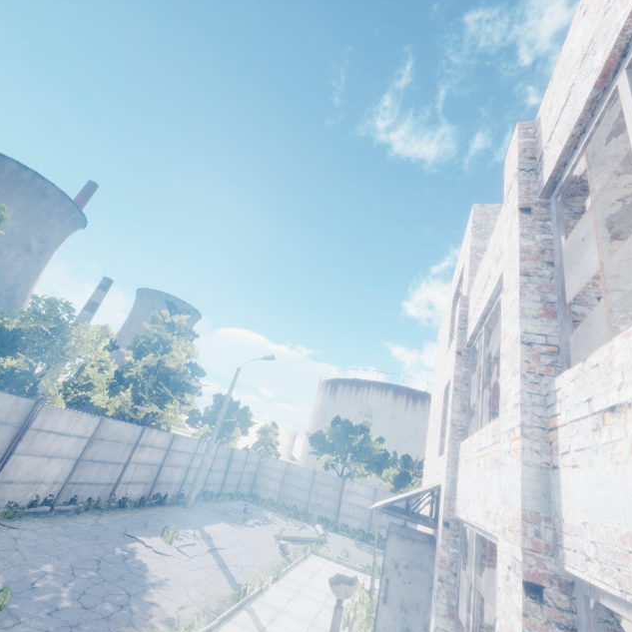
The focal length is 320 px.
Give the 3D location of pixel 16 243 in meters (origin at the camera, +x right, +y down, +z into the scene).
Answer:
(-62.24, -15.15, 66.55)

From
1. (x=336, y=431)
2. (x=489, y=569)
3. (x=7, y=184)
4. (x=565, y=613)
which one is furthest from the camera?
(x=7, y=184)

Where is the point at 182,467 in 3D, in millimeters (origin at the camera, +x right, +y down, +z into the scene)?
(-8696, 9880, 20831)

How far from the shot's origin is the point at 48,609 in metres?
7.08

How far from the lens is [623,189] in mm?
3607

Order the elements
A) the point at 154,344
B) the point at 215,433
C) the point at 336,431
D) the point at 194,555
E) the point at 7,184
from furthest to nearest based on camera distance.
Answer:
the point at 7,184 > the point at 336,431 > the point at 215,433 > the point at 154,344 > the point at 194,555

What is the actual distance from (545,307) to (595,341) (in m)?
0.48

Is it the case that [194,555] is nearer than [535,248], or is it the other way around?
[535,248]

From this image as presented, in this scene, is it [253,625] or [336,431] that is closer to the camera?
[253,625]

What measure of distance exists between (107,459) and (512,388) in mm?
18173

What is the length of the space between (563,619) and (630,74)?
12.7 feet

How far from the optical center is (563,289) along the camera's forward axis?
300 centimetres

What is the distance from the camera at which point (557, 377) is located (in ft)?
8.40

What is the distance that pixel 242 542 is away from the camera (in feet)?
51.5

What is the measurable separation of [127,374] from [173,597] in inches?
731

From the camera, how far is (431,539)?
8.99 metres

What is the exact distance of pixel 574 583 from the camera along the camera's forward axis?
2.16 metres

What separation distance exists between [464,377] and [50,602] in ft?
35.3

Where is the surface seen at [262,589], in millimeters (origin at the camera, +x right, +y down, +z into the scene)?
(-1817, 9252, 10822)

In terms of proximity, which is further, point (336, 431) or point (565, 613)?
point (336, 431)

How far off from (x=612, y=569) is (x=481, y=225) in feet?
30.4

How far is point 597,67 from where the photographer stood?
259 cm

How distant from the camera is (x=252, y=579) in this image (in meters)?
11.0
